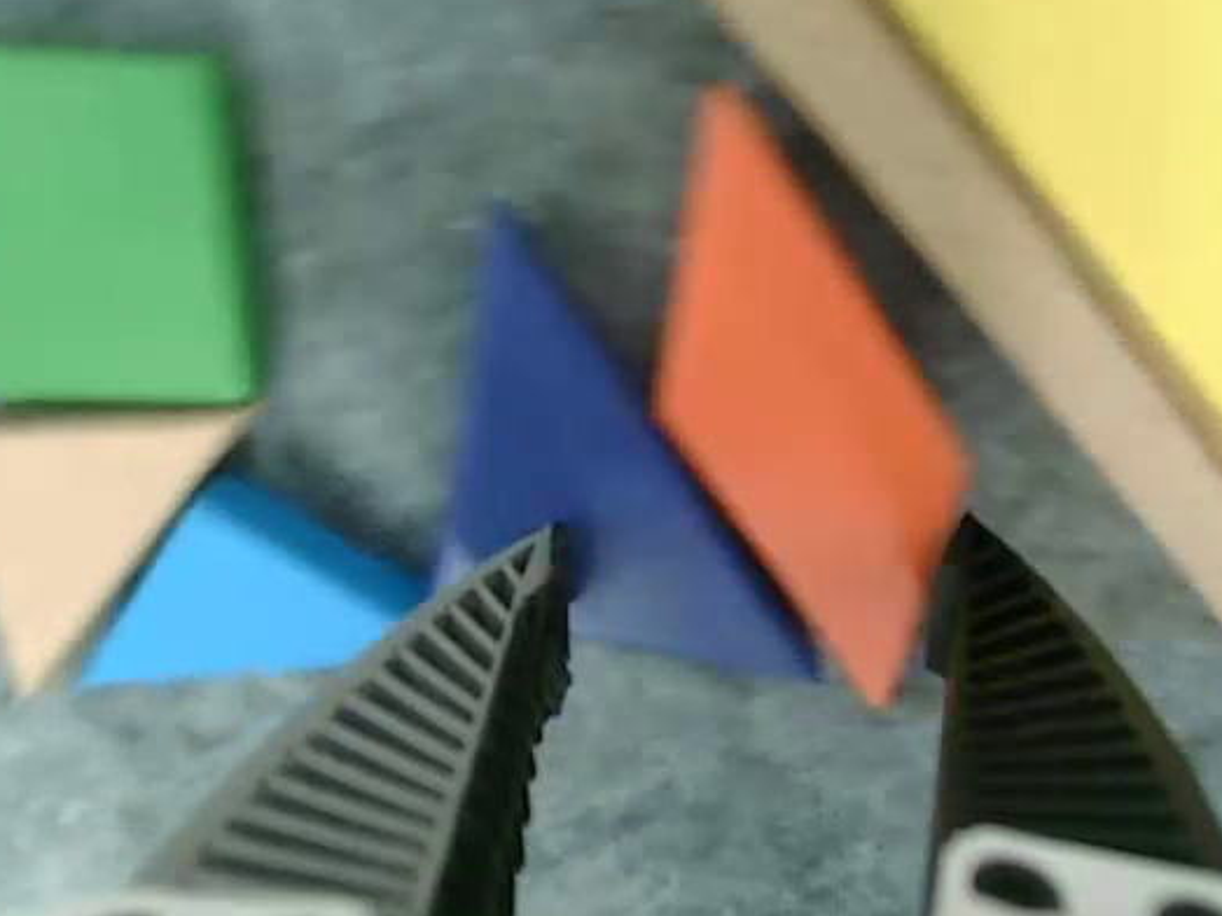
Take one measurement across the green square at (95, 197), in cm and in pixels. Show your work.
True size ≈ 3.5 cm
Edge pixels: (95, 54), (95, 400)
Size in pixels = 400 − 54 = 346 px
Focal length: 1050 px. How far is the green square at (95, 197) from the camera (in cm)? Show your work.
Depth = focal length × true size ÷ size in pixels = 1050 × 3.5 ÷ 346 = 10.6 cm
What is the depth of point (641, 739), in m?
0.141
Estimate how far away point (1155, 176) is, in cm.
10.7
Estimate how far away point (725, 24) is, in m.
0.105
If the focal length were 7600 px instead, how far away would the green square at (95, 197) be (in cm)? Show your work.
Depth = focal length × true size ÷ size in pixels = 7600 × 3.5 ÷ 346 = 76.9 cm
